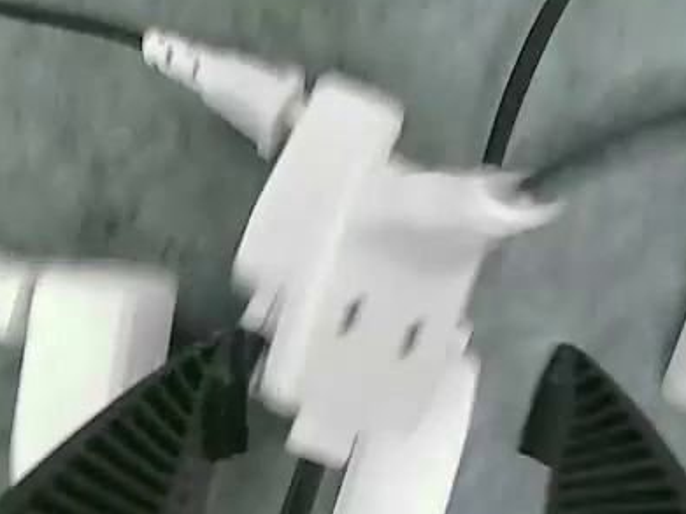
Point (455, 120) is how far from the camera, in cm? 21.5 cm
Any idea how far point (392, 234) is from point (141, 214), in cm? 7.6 cm
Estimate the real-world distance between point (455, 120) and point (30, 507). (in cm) 15.6 cm
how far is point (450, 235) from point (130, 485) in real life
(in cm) 6.7 cm
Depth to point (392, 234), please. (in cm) 14.2 cm
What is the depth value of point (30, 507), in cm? 8.9 cm
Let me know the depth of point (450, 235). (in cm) 13.6 cm
